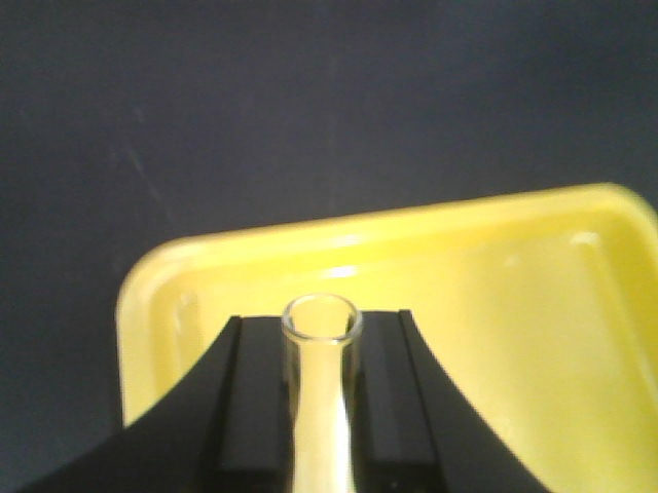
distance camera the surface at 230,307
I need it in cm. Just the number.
28.8
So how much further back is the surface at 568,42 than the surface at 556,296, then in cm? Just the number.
7.8
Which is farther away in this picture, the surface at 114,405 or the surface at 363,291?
surface at 363,291
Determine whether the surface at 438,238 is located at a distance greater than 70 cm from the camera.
Nope
